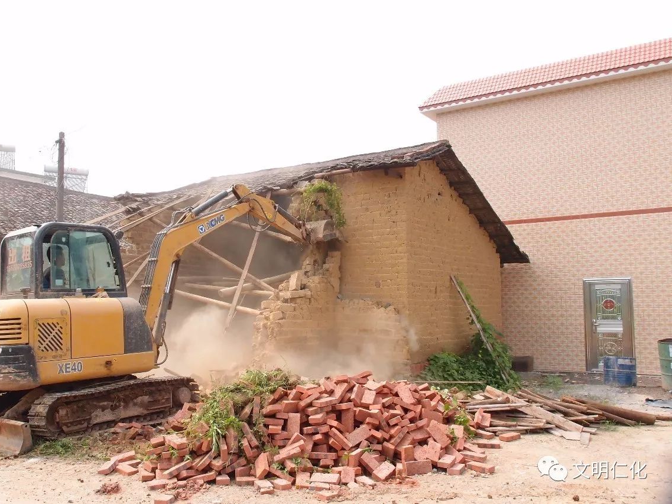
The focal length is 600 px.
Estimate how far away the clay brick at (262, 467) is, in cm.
617.8
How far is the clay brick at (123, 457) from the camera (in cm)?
672.7
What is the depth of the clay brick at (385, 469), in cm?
615.6
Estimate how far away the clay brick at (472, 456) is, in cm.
661.7
